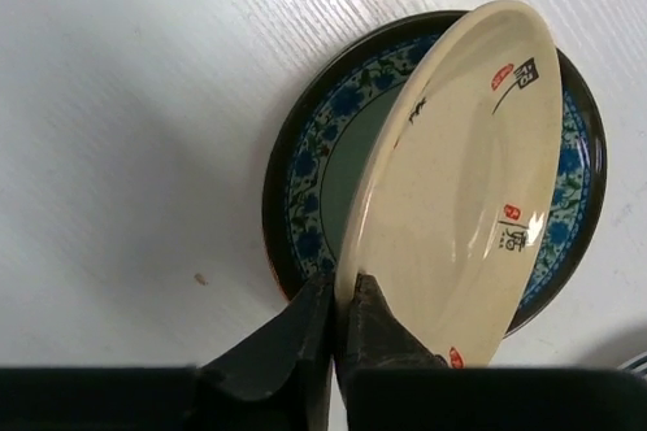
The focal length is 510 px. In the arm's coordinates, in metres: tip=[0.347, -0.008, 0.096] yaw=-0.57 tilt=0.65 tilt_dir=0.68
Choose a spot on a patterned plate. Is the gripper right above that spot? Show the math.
Patterned plate: at (334, 122)
Going straight down, the gripper lands at: (313, 225)
Offset right in the image ≈ 0.010 m
Offset up in the image ≈ 0.042 m
Image right, in the arm's axes = (cos(yaw), sin(yaw)) = (cos(-0.57), sin(-0.57)) = (0.842, -0.540)
Image up, in the arm's axes = (-sin(yaw), cos(yaw)) = (0.540, 0.842)
Move = offset right × image right + offset up × image up = 0.010 × (0.842, -0.540) + 0.042 × (0.540, 0.842) = (0.031, 0.030) m
New position = tip + move = (0.347, -0.008) + (0.031, 0.030) = (0.378, 0.022) m
Distance to move = √(0.031² + 0.030²) = 0.043 m
Lined up (within 0.02 m)? 0.043 ≥ 0.02, so no
